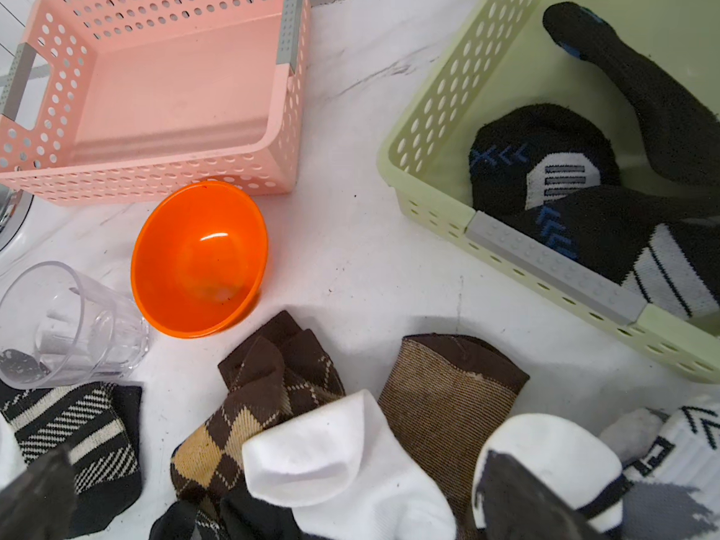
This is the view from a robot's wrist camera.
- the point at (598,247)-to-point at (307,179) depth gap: 2.9 inches
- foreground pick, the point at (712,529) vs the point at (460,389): the point at (712,529)
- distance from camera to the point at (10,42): 17.4 inches
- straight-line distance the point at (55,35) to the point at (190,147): 7.9 inches
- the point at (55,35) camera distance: 14.8 inches
